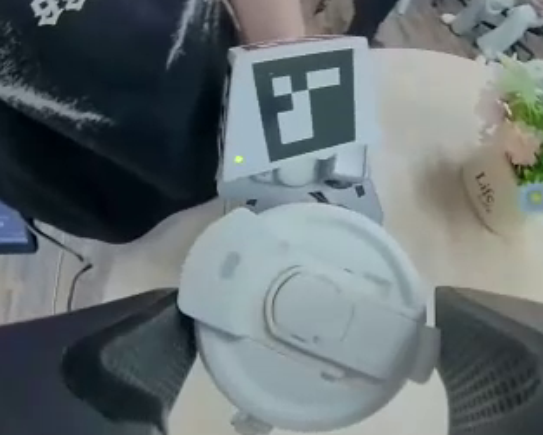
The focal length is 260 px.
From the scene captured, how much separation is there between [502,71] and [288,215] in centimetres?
30.8

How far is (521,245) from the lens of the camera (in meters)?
0.275

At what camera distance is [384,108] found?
35.3 cm

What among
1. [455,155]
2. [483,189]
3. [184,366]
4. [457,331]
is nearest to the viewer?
[457,331]

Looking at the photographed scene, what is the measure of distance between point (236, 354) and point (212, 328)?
17 millimetres

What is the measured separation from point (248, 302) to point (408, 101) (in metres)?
0.414

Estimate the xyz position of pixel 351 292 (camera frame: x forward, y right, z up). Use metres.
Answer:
(0.081, 0.024, -0.024)

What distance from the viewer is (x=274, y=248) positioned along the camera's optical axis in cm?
8.6

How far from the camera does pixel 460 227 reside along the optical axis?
11.40 inches

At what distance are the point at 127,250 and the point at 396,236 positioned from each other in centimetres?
31.3

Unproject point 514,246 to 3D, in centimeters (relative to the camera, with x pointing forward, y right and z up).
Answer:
(27.5, 32.5, -5.8)

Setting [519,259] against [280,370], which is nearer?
[280,370]

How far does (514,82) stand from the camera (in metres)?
0.183

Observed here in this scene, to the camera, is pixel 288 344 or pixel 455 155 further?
pixel 455 155

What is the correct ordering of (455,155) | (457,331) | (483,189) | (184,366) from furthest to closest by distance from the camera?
1. (455,155)
2. (483,189)
3. (184,366)
4. (457,331)

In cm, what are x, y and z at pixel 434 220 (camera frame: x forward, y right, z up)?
(29.5, 20.3, -1.1)

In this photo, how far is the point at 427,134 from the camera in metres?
0.336

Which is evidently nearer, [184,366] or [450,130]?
[184,366]

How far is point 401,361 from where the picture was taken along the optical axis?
77 millimetres

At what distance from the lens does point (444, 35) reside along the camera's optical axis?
1.511 meters

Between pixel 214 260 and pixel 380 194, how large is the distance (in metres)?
0.275

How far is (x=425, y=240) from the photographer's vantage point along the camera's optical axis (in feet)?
0.946
